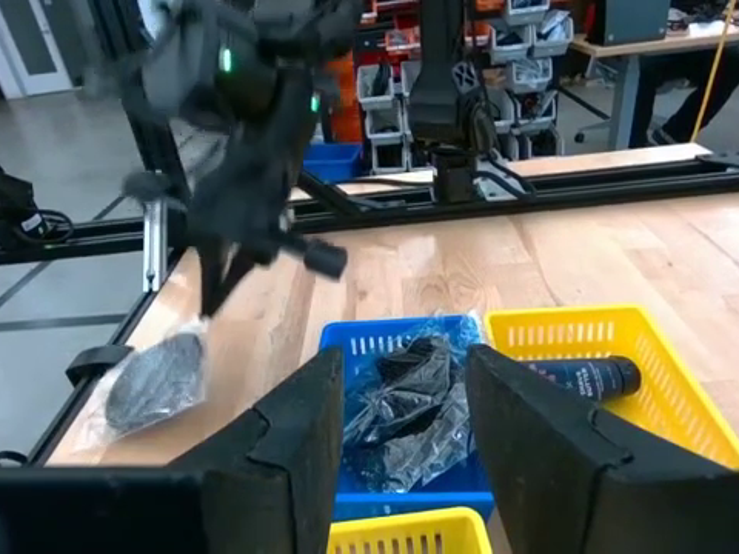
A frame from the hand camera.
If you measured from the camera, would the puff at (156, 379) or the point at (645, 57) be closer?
the puff at (156, 379)
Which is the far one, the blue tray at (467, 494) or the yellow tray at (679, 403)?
the yellow tray
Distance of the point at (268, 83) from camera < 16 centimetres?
no
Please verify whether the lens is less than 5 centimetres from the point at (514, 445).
no
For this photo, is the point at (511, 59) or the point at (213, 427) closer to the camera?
the point at (213, 427)
